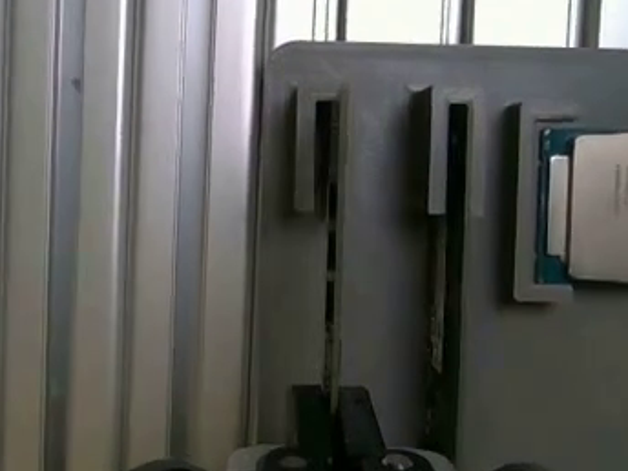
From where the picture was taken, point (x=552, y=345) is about 22.5 cm away.
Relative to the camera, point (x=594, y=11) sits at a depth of 22.6 cm.
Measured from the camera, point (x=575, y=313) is 22.5 cm away.
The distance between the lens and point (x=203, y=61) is 22.0 cm.
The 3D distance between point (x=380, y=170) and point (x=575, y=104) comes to 6.2 cm.
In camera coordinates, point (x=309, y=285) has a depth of 22.1 cm.
